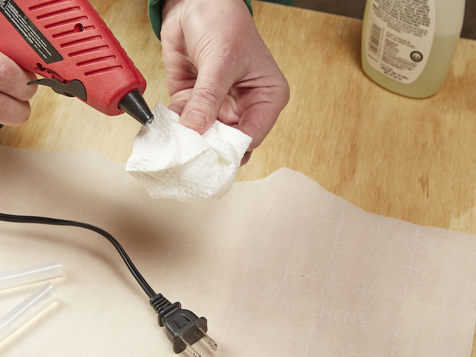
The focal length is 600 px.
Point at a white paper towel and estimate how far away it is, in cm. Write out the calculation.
Position in the image: (186, 158)
Endpoints: (132, 154), (240, 161)
Size in pixels = √((240 - 132)² + (161 - 154)²) = 108 px
Physical size ≈ 6.5 cm
Distance = focal length · physical size / size in pixels = 600 · 6.5 / 108 = 36.1 cm
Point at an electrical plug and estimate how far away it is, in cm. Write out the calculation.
Position in the image: (181, 326)
Endpoints: (152, 297), (216, 350)
Size in pixels = √((216 - 152)² + (350 - 297)²) = 83 px
Physical size ≈ 5.2 cm
Distance = focal length · physical size / size in pixels = 600 · 5.2 / 83 = 37.6 cm
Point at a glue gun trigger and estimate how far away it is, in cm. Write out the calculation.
Position in the image: (64, 87)
Endpoints: (29, 81), (86, 93)
Size in pixels = √((86 - 29)² + (93 - 81)²) = 58 px
Physical size ≈ 3.7 cm
Distance = focal length · physical size / size in pixels = 600 · 3.7 / 58 = 38.3 cm
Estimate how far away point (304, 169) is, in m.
0.46
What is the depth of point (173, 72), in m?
0.47
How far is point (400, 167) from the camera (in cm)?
45.3
